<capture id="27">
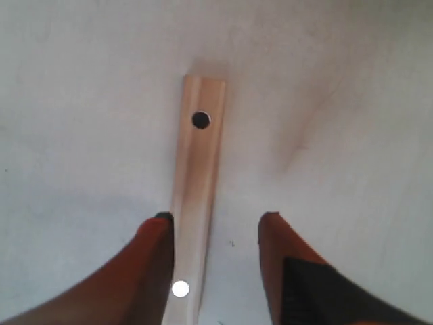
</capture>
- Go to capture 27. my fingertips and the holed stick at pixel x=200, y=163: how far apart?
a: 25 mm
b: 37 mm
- b
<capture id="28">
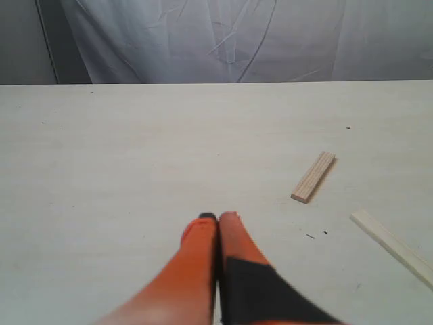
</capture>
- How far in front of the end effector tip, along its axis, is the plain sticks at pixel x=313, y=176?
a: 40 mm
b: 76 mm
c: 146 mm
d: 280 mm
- d
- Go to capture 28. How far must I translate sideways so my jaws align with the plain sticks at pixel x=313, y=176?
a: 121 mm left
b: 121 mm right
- b
